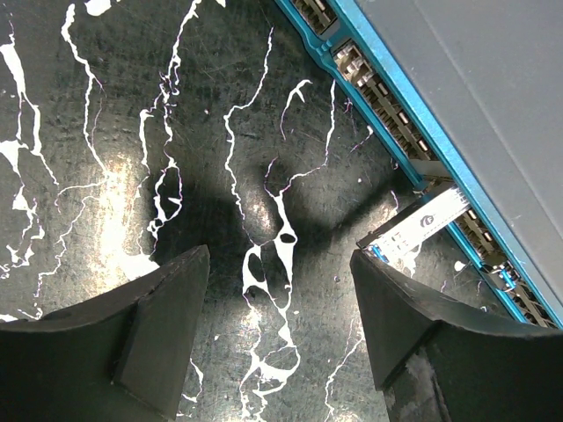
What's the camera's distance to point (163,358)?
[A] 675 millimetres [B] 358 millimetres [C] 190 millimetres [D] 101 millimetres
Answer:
D
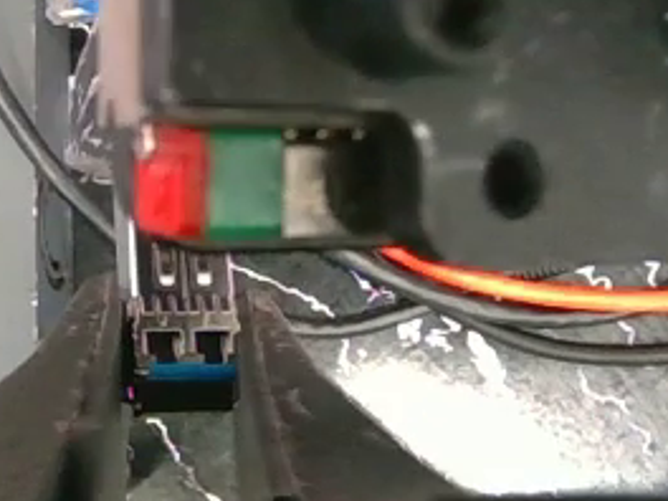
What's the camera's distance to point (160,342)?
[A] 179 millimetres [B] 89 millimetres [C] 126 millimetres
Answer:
C
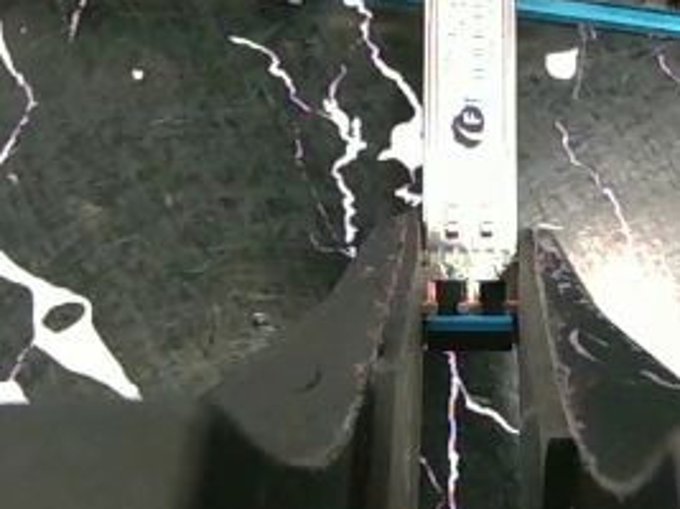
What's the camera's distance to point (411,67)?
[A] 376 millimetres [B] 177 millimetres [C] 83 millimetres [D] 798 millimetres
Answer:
B
